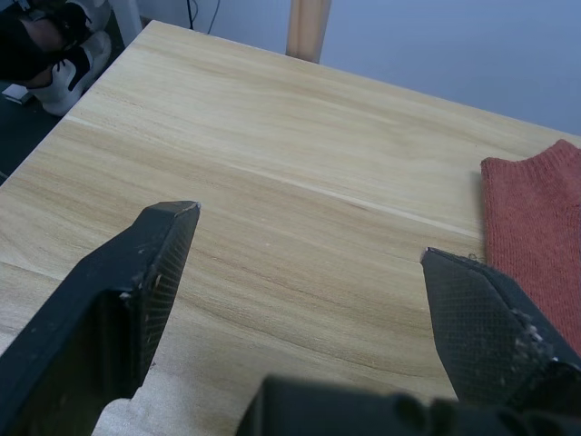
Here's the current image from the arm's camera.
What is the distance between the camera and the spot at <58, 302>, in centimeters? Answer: It's roughly 5.8 centimeters from the lens.
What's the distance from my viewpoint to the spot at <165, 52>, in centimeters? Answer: The depth is 25.7 centimeters.
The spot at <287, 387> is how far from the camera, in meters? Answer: Approximately 0.051 meters.
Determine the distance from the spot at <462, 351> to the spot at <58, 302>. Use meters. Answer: 0.081 meters
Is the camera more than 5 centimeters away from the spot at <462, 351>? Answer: yep
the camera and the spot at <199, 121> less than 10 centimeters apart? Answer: nope
